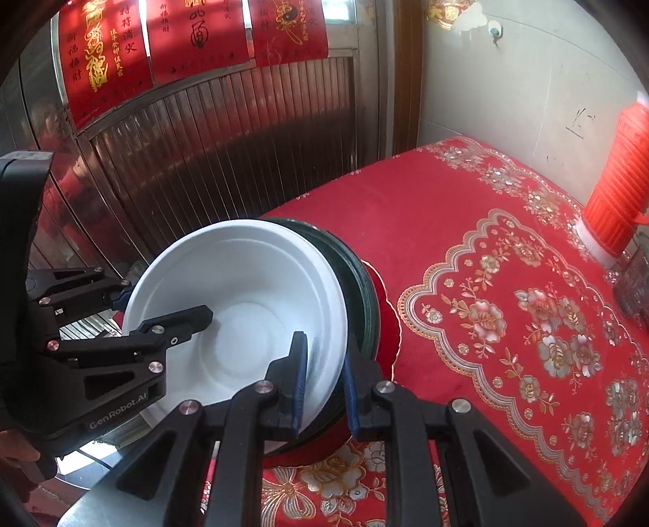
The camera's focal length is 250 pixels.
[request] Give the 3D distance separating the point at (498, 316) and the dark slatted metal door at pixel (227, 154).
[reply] ~53 centimetres
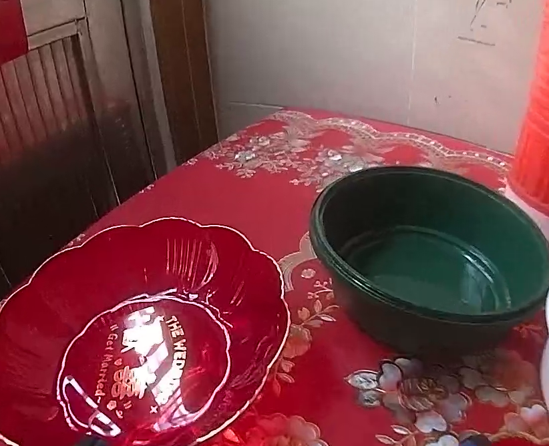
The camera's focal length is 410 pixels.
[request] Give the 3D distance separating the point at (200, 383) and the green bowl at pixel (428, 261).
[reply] ~21 centimetres
